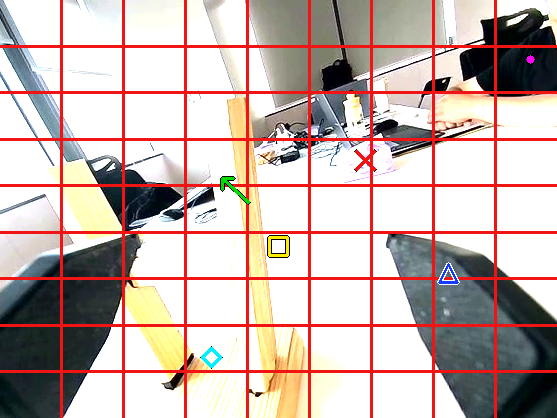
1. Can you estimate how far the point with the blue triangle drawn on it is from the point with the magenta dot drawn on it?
39.4 inches
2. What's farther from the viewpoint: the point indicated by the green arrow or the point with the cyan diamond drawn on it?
The point with the cyan diamond drawn on it
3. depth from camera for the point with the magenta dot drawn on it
26.9 inches
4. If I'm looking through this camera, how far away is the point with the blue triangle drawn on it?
2.5 inches
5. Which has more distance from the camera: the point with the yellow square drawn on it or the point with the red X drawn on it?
The point with the red X drawn on it
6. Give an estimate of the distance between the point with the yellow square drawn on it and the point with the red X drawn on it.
13.1 inches
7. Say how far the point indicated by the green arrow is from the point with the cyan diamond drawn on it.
7.1 inches
